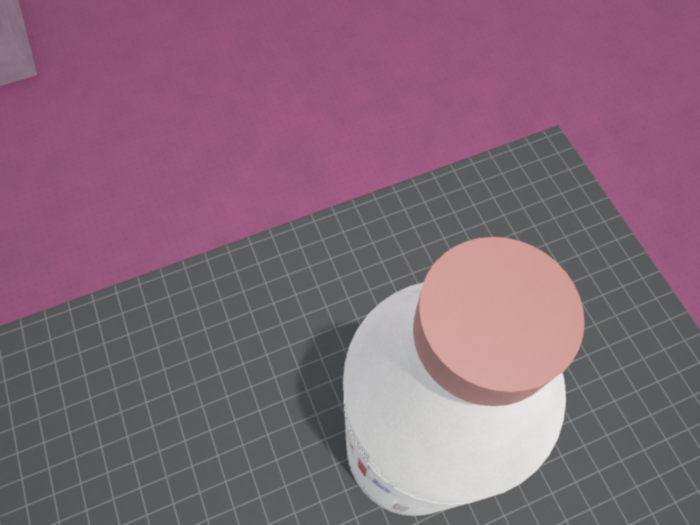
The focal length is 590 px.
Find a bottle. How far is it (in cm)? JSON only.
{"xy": [479, 354], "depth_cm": 10.5}
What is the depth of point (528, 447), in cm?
14.0
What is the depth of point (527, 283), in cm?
11.1
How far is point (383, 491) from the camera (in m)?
0.196
